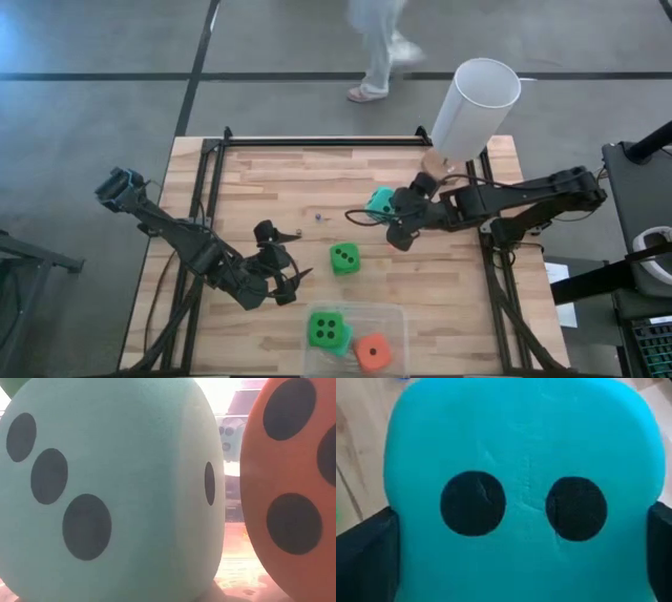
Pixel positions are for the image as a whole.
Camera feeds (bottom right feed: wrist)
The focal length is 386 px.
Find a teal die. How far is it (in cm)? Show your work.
Pixel: (525, 510)
Opposite edges: (393, 507), (646, 517)
Span in the image = sqrt((646 - 393)^2 + (517 - 507)^2) = 253 px
Real span: about 6.6 cm
Distance from the camera = focal length * real span / span in the image = 386 * 6.6 / 253 = 10.1 cm
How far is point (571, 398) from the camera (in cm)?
10.4
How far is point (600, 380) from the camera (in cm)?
10.6
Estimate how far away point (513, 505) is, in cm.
10.0
